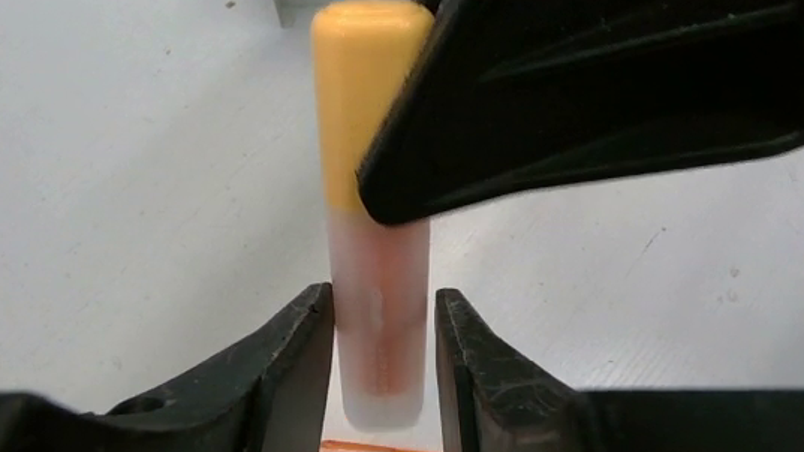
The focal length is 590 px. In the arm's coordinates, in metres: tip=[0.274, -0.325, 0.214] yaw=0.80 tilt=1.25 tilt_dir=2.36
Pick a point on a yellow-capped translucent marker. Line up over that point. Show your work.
Yellow-capped translucent marker: pixel (367, 41)
Going straight down, the gripper lands at: (383, 300)
Gap right in the image ≈ -0.003 m
Gap up in the image ≈ 0.039 m
Image right, in the arm's axes = (cos(yaw), sin(yaw)) = (cos(0.80), sin(0.80)) = (0.697, 0.717)
Image up, in the arm's axes = (-sin(yaw), cos(yaw)) = (-0.717, 0.697)
Move = gap right * image right + gap up * image up = -0.003 * (0.697, 0.717) + 0.039 * (-0.717, 0.697) = (-0.030, 0.025) m
Target = tip + move = (0.274, -0.325) + (-0.030, 0.025) = (0.244, -0.300) m
Distance to move = sqrt((-0.030)^2 + 0.025^2) = 0.039 m
Lined up already (within 0.02 m)? 0.039 >= 0.02, so no
